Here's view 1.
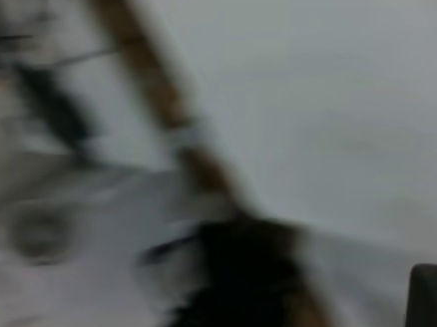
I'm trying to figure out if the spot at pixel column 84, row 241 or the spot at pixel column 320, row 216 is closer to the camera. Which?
the spot at pixel column 320, row 216
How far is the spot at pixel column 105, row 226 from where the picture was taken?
2.44 metres
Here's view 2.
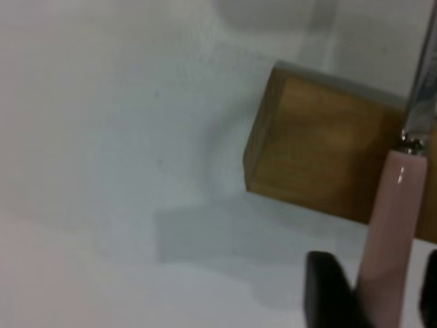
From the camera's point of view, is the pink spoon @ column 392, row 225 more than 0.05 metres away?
yep
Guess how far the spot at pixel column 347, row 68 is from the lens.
0.13 metres
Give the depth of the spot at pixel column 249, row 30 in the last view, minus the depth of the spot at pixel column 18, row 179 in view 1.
-2.30 metres
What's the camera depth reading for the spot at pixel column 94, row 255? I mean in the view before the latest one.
2.43 metres
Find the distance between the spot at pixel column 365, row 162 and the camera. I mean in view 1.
0.58 metres
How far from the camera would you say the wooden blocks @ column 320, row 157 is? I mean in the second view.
0.10 metres
